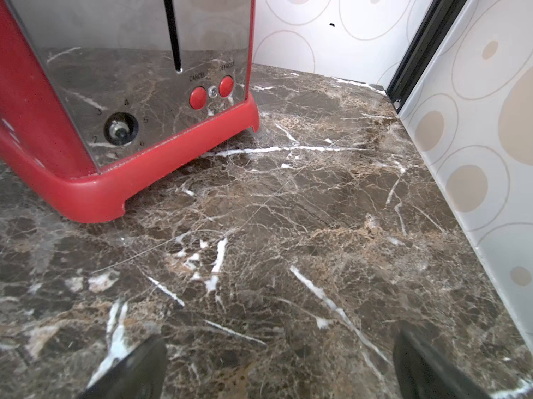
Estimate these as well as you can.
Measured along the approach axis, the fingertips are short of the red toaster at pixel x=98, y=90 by 6.7 centimetres.
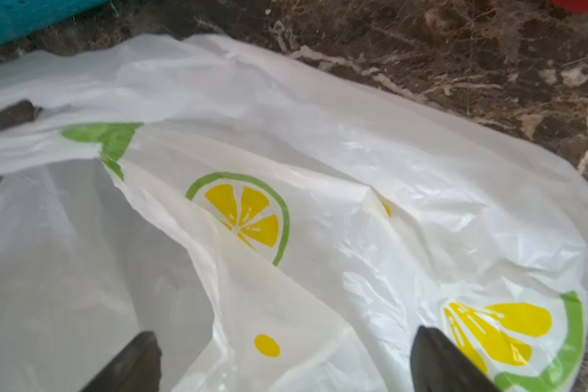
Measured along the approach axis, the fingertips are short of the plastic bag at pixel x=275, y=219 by 10.5 centimetres.
